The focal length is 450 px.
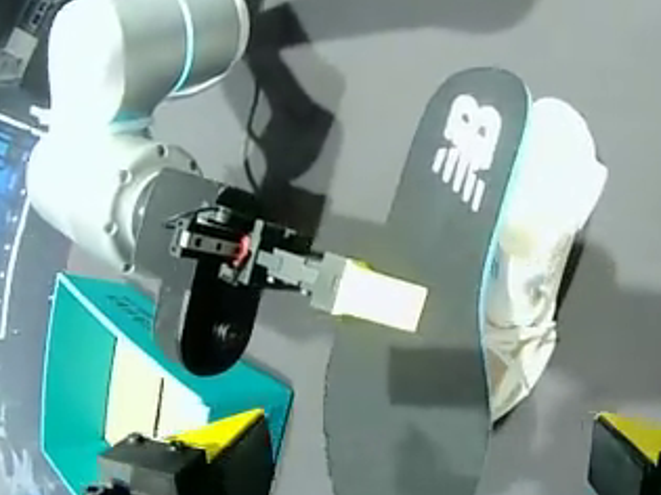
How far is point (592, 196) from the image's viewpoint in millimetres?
360

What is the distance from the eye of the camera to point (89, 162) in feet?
0.954

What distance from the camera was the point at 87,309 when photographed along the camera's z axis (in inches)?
24.54

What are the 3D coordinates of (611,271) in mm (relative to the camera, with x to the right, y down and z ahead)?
(255, 22, 348)

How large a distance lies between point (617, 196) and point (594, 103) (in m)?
0.105

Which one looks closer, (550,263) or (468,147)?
(468,147)

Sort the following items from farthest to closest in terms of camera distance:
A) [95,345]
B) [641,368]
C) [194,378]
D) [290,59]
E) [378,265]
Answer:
[95,345] → [290,59] → [194,378] → [641,368] → [378,265]

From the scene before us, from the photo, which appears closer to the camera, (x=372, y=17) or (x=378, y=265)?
(x=378, y=265)

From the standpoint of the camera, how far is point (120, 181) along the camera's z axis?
27.6 centimetres

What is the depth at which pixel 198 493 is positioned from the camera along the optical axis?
73 millimetres

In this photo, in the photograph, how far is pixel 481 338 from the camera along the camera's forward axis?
18.9cm

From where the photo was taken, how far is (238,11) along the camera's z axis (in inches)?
13.80

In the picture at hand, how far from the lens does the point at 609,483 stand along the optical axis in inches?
3.04

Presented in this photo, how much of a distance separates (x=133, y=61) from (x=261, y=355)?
0.363m

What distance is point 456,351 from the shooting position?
19.3 centimetres

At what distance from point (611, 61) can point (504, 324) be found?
31.8cm

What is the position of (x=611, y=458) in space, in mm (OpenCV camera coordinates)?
(60, 49, 77)

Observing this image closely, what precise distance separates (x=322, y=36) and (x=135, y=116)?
0.344 m

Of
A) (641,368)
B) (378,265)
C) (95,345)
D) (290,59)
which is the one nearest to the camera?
(378,265)

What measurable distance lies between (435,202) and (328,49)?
0.435m

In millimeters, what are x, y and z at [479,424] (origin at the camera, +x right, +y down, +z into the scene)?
(64, 81, 182)

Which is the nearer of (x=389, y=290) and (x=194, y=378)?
(x=389, y=290)

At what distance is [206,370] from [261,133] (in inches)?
15.83
